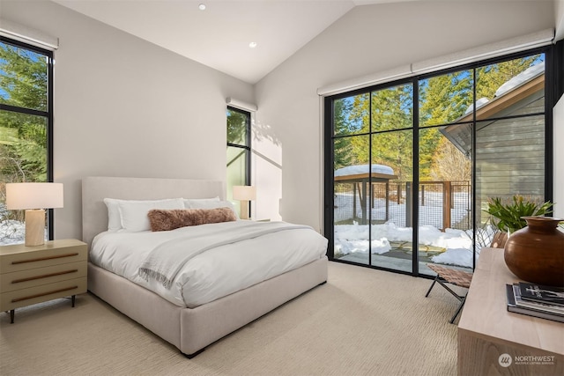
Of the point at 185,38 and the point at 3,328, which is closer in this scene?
the point at 3,328

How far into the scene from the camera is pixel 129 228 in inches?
122

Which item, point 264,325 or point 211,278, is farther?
point 264,325

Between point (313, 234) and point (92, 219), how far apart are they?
8.12 ft

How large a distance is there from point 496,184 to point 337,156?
6.66 feet

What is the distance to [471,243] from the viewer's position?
332cm

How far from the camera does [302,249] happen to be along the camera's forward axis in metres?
2.95

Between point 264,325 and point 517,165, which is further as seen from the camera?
point 517,165

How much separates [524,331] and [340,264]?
10.9ft

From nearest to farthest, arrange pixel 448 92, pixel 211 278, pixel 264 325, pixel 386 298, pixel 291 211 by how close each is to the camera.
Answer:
pixel 211 278, pixel 264 325, pixel 386 298, pixel 448 92, pixel 291 211

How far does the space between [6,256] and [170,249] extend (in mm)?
1382

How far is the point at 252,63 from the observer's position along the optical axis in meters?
4.78

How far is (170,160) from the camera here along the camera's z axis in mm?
4168

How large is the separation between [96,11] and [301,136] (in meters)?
3.05

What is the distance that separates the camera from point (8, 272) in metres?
2.31

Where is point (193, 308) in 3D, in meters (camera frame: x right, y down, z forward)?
(-0.59, 0.80, 1.92)

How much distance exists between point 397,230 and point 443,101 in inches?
67.1

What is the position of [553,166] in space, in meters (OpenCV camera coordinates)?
(2.61, -0.20, 2.76)

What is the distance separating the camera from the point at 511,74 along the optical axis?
308 centimetres

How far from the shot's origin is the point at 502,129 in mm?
3111

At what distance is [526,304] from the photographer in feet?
3.80

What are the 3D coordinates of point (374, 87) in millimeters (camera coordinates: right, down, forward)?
(1278, -1394, 4000)

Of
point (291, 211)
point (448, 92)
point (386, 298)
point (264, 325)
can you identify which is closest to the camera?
point (264, 325)
